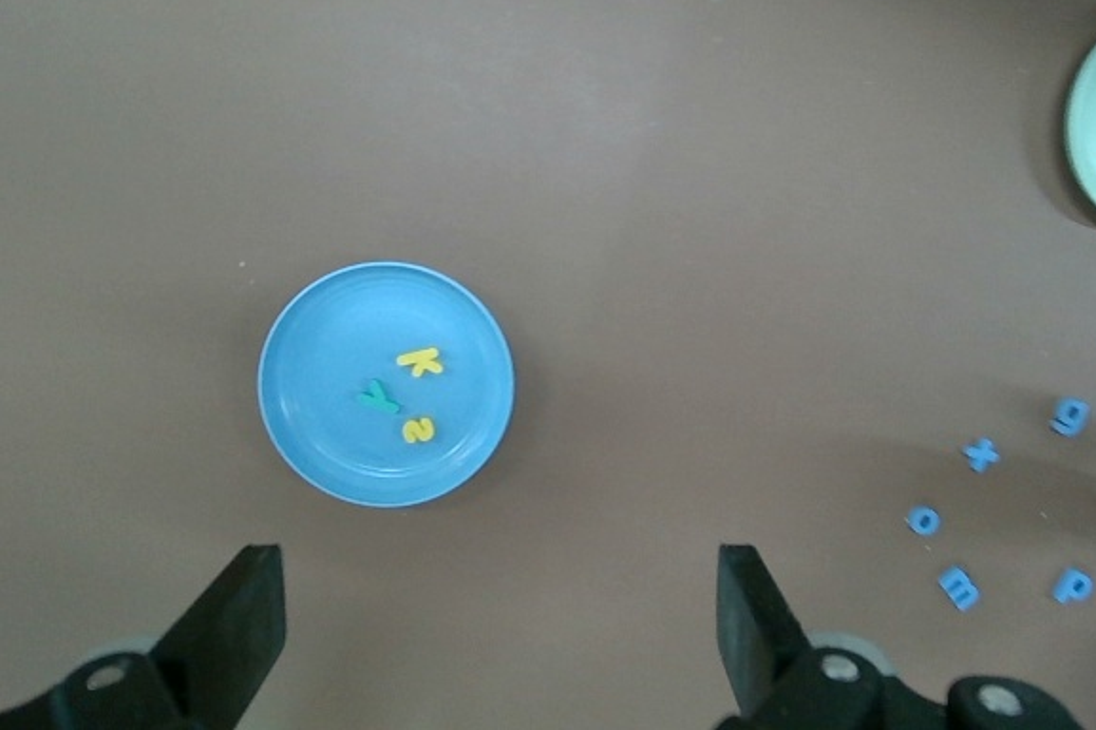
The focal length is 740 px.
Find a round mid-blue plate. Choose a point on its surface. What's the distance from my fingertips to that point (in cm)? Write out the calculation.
Where the fingertips would meet: at (503, 560), depth ≈ 16.4 cm
Round mid-blue plate: at (342, 407), depth ≈ 59.3 cm
Forward = object depth - fingertip depth = 59.3 - 16.4 = 42.9 cm
Right of the fingertips ≈ -15.6 cm
Down from the fingertips ≈ 3.9 cm
Distance = √(forward² + right² + down²) = √(42.9² + (-15.6)² + 3.9²) = 45.8 cm
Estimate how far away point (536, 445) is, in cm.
62.0
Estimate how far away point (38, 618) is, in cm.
60.1
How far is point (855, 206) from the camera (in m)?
0.62
